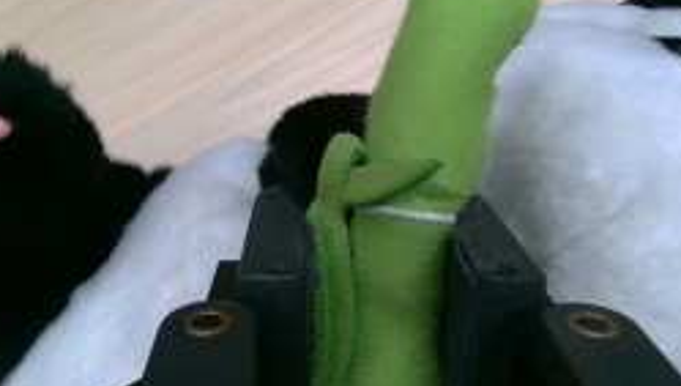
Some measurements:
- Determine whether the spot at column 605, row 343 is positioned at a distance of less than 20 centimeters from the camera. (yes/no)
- yes
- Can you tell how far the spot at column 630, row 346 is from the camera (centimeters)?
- roughly 6.8 centimeters
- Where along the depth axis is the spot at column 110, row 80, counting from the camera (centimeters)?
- roughly 24.0 centimeters
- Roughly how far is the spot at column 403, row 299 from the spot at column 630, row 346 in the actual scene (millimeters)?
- roughly 32 millimeters
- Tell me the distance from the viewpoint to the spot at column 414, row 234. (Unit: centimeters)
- roughly 9.0 centimeters
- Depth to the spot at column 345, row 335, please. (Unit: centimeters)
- roughly 9.0 centimeters
